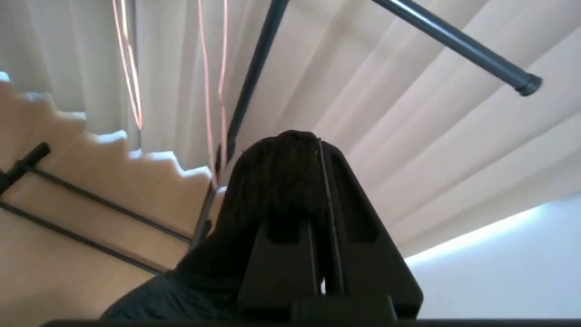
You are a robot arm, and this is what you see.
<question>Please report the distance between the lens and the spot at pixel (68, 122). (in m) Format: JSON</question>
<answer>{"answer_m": 1.324}</answer>
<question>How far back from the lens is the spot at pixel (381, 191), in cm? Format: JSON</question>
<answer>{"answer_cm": 117.4}</answer>
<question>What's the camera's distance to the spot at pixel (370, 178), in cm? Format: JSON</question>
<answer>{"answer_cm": 113.4}</answer>
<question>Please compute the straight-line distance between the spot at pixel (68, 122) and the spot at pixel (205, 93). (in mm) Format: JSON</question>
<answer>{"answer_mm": 776}</answer>
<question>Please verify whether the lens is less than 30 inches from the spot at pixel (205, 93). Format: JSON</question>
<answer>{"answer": false}</answer>
